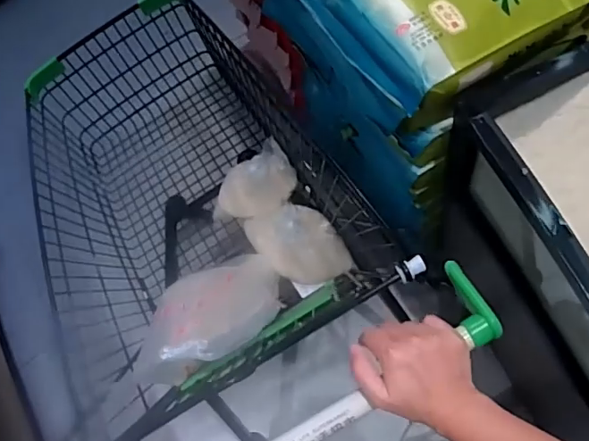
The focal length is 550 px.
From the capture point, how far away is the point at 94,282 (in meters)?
0.95

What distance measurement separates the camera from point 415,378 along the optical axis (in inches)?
18.33

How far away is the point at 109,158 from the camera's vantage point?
1242 millimetres

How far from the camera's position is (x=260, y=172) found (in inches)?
40.66

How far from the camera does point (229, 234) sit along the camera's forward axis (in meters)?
1.17

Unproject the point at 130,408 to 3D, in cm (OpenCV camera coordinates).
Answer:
(-28.6, 30.1, 86.0)

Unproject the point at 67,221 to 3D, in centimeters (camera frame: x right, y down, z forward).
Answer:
(-40.9, -1.1, 93.1)

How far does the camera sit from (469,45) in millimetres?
619

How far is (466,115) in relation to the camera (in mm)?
677

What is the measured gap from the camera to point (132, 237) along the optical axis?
3.824 ft

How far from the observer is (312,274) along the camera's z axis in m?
1.09
